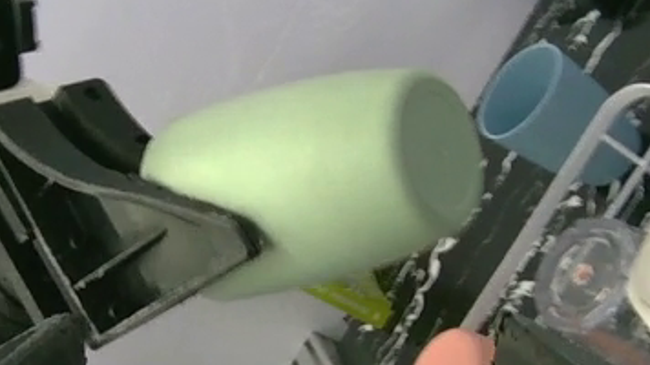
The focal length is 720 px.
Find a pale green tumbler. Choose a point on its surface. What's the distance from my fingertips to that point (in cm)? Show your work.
Where the fingertips would meet: pixel (283, 331), depth ≈ 14.9 cm
Pale green tumbler: pixel (355, 166), depth ≈ 20.4 cm
Ahead = object depth − fingertip depth = 20.4 − 14.9 = 5.5 cm
Right of the fingertips ≈ 2.0 cm
Down from the fingertips ≈ -4.0 cm
Distance = √(ahead² + right² + down²) = √(5.5² + 2.0² + (-4.0)²) = 7.1 cm
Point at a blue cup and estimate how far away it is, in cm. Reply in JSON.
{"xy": [543, 121], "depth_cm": 49.2}
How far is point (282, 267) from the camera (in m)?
0.23
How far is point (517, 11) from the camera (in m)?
0.79
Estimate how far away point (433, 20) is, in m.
0.78
